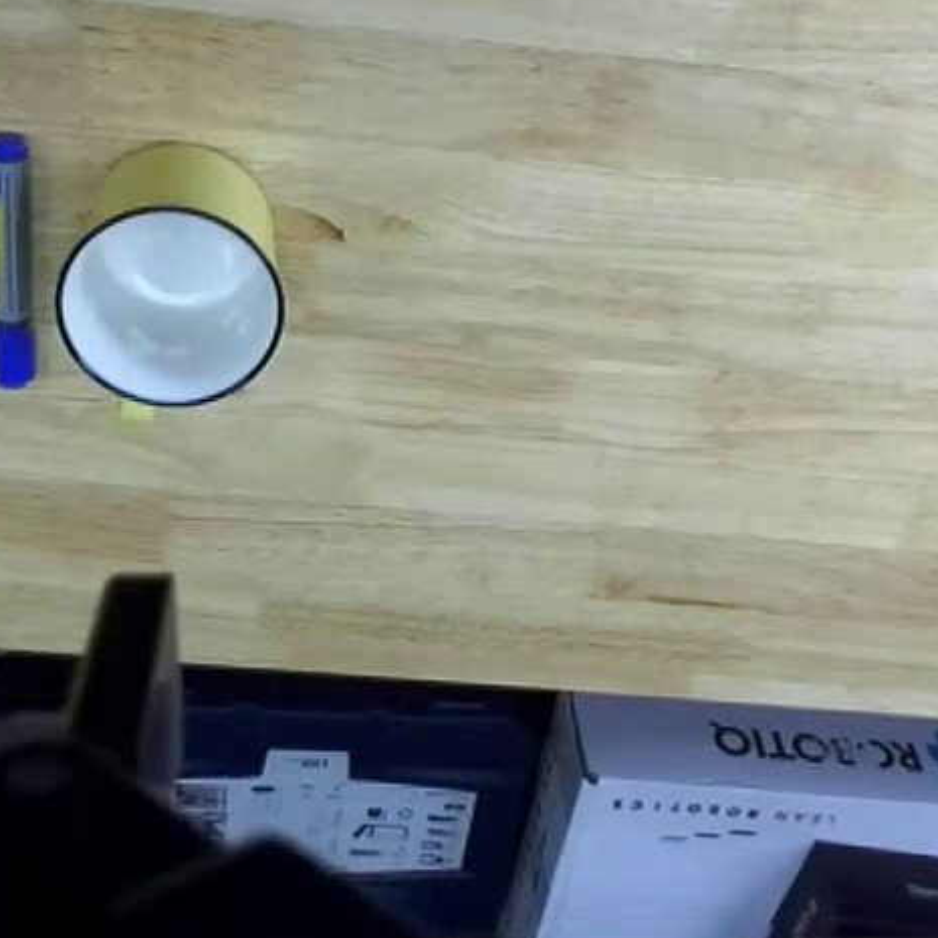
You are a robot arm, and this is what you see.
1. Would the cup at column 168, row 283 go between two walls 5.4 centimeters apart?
No
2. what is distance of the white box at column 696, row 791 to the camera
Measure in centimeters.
112.4
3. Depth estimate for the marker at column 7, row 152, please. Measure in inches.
25.9
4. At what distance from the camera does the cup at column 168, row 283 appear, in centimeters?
65.7
